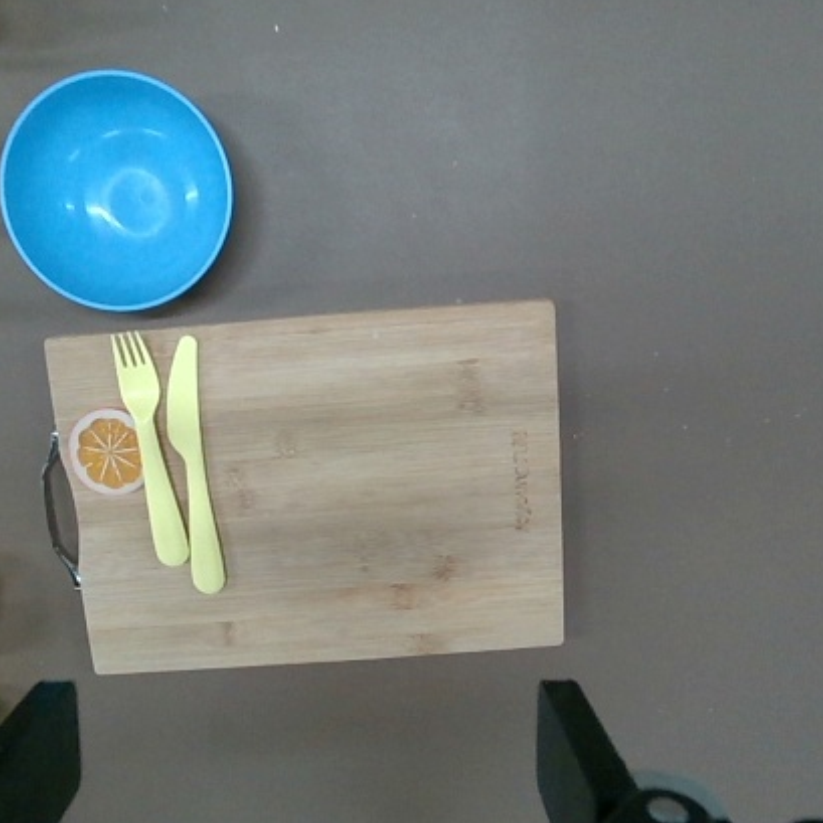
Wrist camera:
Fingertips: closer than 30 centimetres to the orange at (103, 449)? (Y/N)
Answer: N.
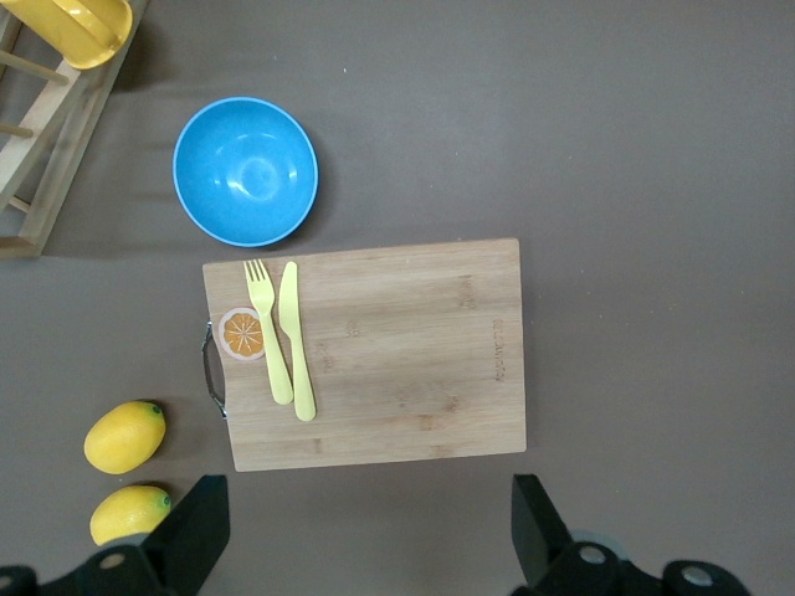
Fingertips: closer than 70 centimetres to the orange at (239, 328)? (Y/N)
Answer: Y.
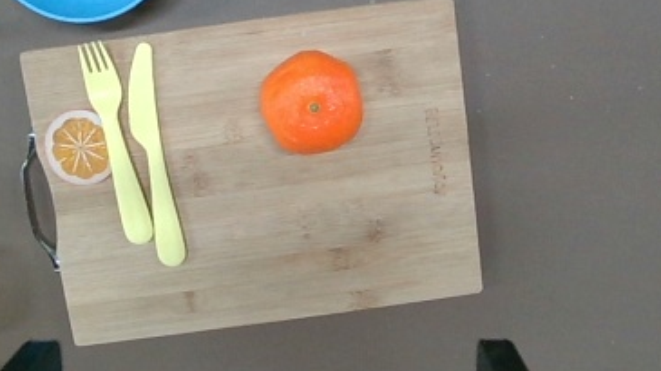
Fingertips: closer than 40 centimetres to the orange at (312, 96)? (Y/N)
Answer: Y.
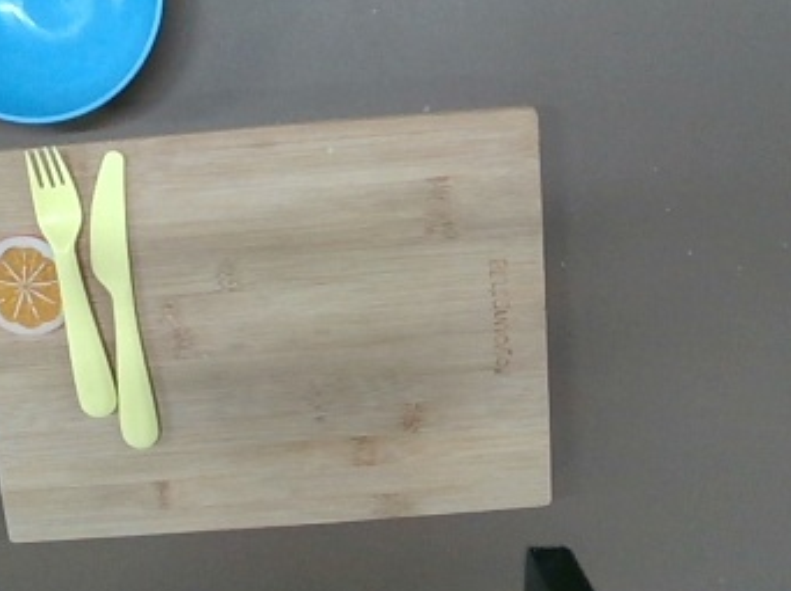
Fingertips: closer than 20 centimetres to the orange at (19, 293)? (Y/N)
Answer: N.
